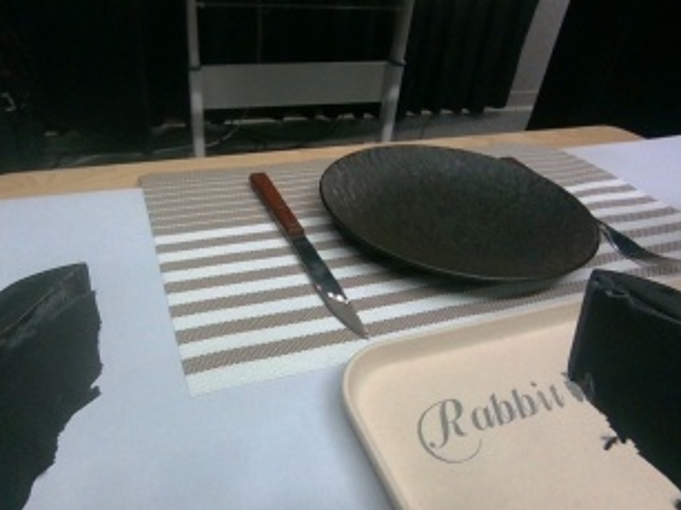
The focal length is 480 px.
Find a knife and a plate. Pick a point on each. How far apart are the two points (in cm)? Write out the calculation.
Knife: at (329, 289), depth: about 30.9 cm
Plate: at (453, 209), depth: about 39.2 cm
Gap across the image: about 12.4 cm
Depth gap = 39.2 - 30.9 = 8.3 cm
Distance = sqrt(gap across the image^2 + depth gap^2) = sqrt(12.4^2 + 8.3^2) = 14.9 cm
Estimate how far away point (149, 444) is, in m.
0.215
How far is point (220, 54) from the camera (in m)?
1.840
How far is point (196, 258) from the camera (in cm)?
33.2
